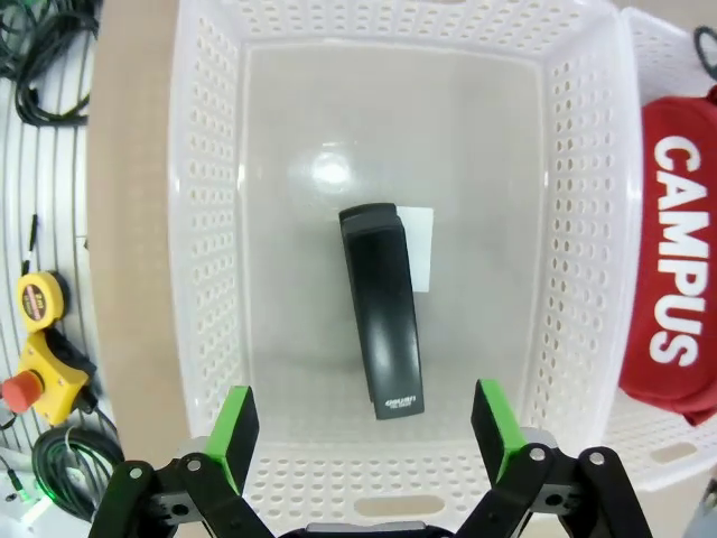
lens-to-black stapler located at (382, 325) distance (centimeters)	19.6
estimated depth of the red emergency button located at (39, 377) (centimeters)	32.5
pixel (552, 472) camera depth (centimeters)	8.8
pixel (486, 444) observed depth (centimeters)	11.5
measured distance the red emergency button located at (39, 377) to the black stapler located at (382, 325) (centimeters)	38.0
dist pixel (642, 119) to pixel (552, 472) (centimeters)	24.2
